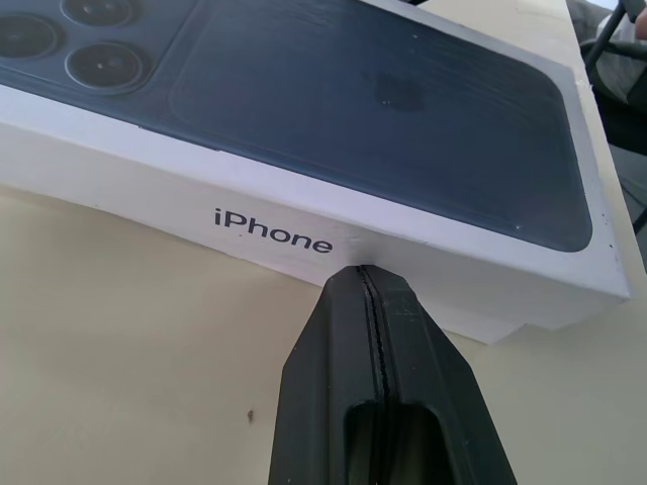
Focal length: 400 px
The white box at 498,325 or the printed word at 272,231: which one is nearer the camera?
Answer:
the printed word
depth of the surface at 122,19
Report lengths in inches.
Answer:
3.9 inches
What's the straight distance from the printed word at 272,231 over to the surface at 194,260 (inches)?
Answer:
1.6 inches
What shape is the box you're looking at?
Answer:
It is a flat, rectangular box.
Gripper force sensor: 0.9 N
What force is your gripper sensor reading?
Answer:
0.9 N
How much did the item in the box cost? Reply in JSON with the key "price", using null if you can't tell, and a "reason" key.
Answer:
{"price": null, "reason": "The price can't be told from the photo."}
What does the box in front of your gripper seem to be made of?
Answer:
Cardboard
